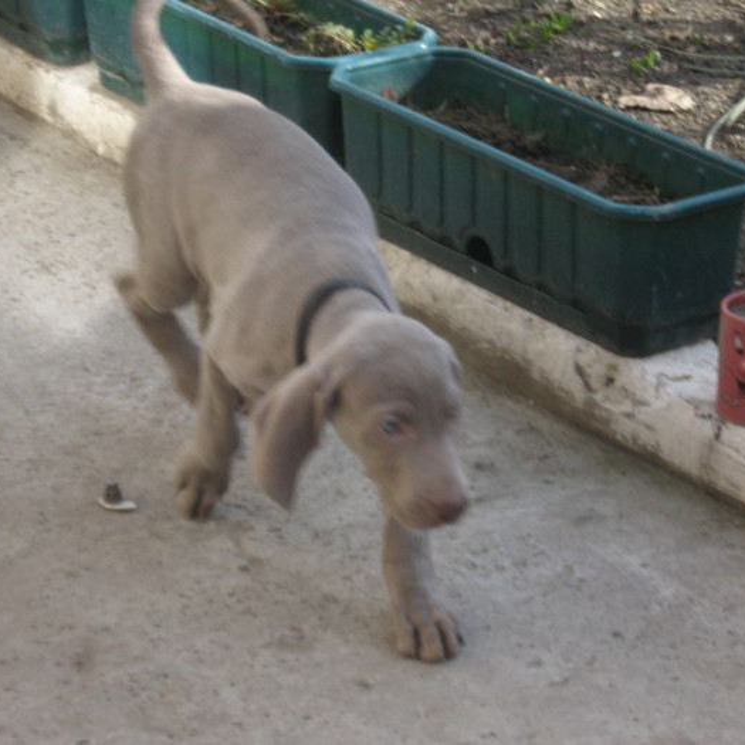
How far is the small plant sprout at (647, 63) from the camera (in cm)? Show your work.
Edge pixels: (631, 70), (660, 54)
True span ≈ 11.0 cm
Span in the image = √((660 - 631)² + (70 - 54)²) = 33 px
Focal length ≈ 1450 px
Depth = focal length · true span / span in the image = 1450 · 11.0 / 33 = 483.3 cm
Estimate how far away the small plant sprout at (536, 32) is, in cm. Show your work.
Edge pixels: (506, 38), (573, 22)
True span ≈ 23.8 cm
Span in the image = √((573 - 506)² + (38 - 22)²) = 69 px
Depth = focal length · true span / span in the image = 1450 · 23.8 / 69 = 500.1 cm
